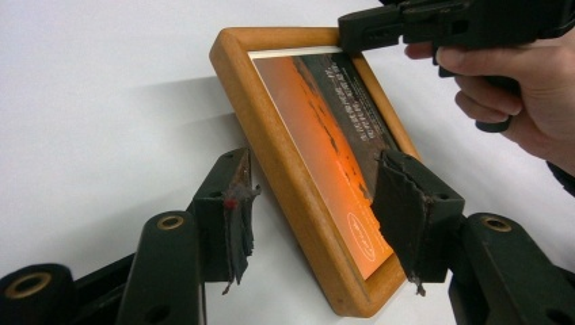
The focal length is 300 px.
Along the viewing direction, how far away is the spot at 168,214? 0.073 m
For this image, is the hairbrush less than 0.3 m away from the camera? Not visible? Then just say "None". None
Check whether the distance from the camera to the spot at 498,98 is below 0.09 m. no
